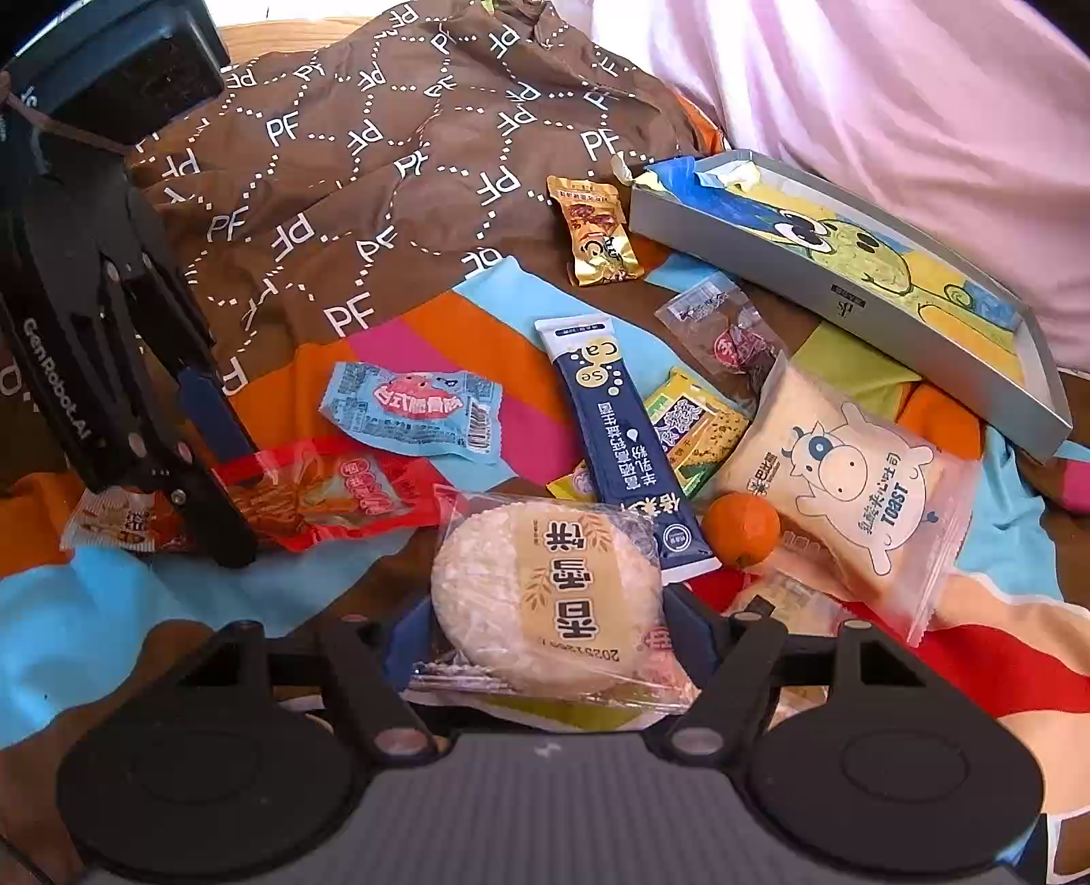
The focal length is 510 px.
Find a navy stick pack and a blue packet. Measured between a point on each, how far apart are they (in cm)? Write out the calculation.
Navy stick pack: pixel (612, 444), depth ≈ 23.2 cm
Blue packet: pixel (416, 407), depth ≈ 23.6 cm
Difference in the image plane ≈ 9.5 cm
Depth difference = 23.6 - 23.2 = 0.4 cm
Total distance = sqrt(difference in the image plane^2 + depth difference^2) = sqrt(9.5^2 + 0.4^2) = 9.5 cm
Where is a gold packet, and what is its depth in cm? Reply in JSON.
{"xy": [599, 231], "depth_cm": 33.3}
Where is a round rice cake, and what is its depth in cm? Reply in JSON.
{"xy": [545, 586], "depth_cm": 13.3}
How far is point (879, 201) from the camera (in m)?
0.374
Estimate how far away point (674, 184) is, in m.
0.346
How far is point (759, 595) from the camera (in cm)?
18.1
